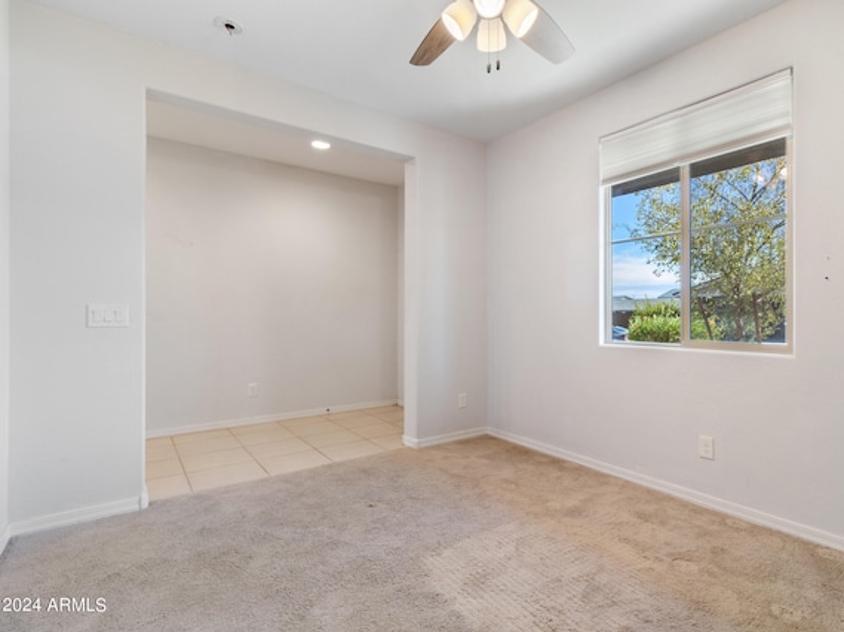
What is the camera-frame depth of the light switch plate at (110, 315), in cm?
234.2
